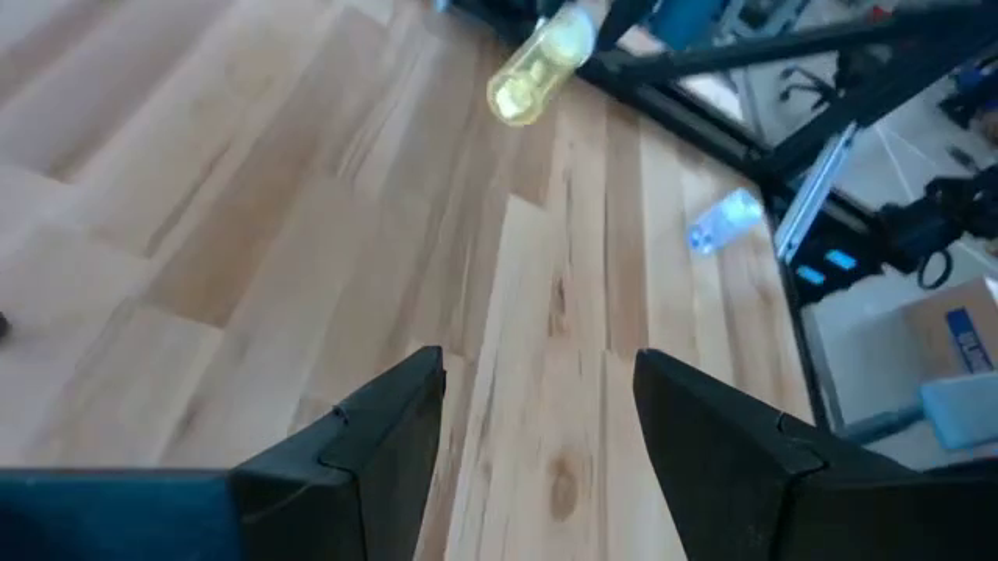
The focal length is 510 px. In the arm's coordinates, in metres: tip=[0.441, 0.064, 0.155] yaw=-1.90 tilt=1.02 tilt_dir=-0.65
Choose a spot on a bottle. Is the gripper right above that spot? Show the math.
Bottle: pixel (733, 215)
Where the gripper would land: (360, 506)
Offset right in the picture ~ 0.268 m
Offset up in the picture ~ 0.246 m
Picture right, in the arm's axes = (cos(yaw), sin(yaw)) = (cos(-1.90), sin(-1.90)) = (-0.323, -0.946)
Picture up, in the arm's axes = (-sin(yaw), cos(yaw)) = (0.946, -0.323)
Move = offset right * picture right + offset up * picture up = 0.268 * (-0.323, -0.946) + 0.246 * (0.946, -0.323) = (0.146, -0.333) m
Target = tip + move = (0.441, 0.064) + (0.146, -0.333) = (0.587, -0.269) m
Distance to move = sqrt(0.146**2 + (-0.333)**2) = 0.364 m
Lined up (within 0.02 m)? 0.364 >= 0.02, so no
